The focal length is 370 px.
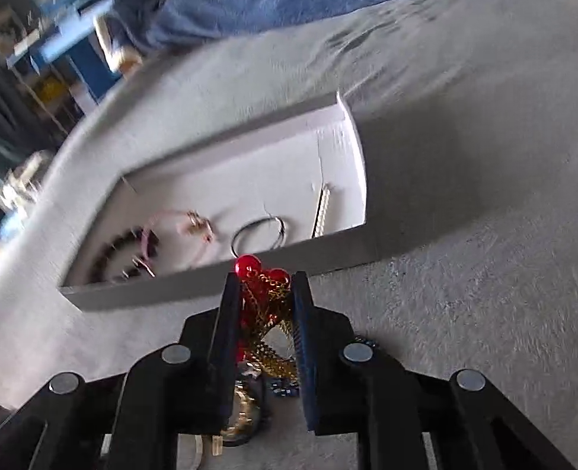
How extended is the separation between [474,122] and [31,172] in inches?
70.81

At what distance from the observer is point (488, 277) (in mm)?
198

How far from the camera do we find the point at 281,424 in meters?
0.19

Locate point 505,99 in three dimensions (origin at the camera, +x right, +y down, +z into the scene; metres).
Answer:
(0.214, -0.125, 0.293)

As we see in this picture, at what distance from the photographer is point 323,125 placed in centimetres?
36.6

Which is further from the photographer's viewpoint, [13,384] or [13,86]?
[13,86]

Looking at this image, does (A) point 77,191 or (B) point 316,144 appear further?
(A) point 77,191

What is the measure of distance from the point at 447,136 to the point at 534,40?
24.0 cm

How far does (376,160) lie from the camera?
1.023 ft

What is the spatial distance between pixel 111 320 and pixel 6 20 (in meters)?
2.28

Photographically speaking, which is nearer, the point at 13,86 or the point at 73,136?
the point at 73,136

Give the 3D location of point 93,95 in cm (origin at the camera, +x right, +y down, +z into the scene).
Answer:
(-104.6, -73.1, 165.0)

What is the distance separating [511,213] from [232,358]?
219 mm

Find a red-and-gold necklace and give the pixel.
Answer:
(262,300)

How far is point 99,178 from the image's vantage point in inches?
20.83

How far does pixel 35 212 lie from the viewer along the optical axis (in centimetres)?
53.6

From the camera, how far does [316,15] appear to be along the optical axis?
743mm

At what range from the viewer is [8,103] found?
1512 mm
